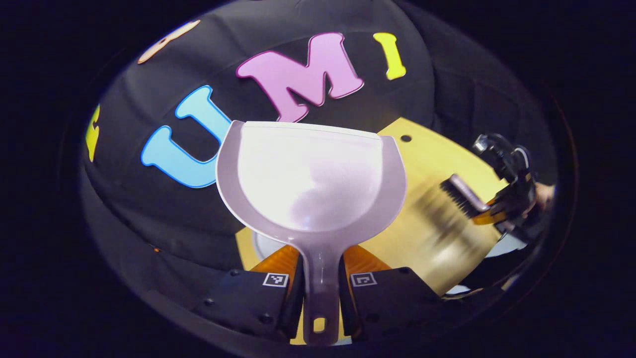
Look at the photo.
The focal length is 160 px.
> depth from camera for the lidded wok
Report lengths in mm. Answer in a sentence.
The camera can't see the lidded wok from here.
> Give a pixel on a pale lilac dustpan, and its distance along the optical axis in mm.
<310, 181>, 162 mm
